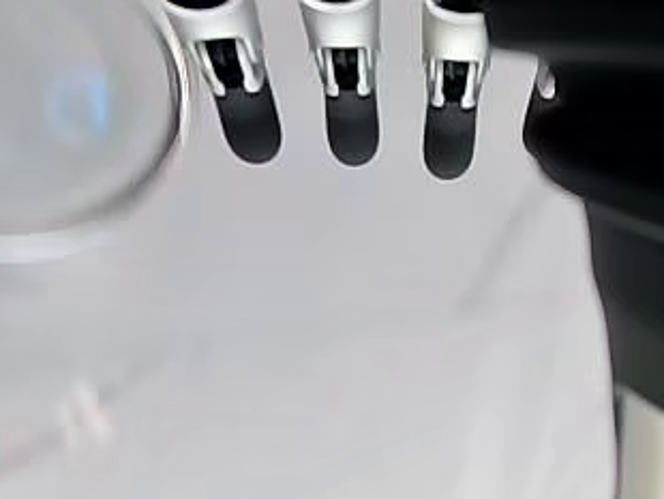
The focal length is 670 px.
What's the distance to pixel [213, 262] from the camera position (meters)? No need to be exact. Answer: 0.64 meters
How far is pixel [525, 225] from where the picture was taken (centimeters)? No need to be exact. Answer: 81 centimeters
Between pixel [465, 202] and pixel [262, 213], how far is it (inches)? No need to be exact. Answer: 10 inches
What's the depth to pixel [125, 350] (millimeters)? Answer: 631 millimeters
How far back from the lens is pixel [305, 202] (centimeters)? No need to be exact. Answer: 67 centimeters
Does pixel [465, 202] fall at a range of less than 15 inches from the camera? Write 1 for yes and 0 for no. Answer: 0
